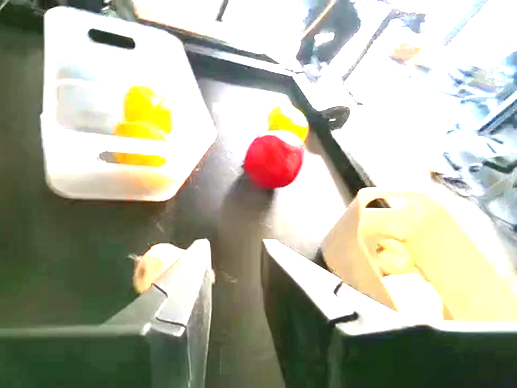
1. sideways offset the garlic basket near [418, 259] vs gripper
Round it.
Right: 24 cm.
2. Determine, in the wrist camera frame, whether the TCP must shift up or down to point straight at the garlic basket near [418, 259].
Down.
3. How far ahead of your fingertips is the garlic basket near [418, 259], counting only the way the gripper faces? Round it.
26 cm.
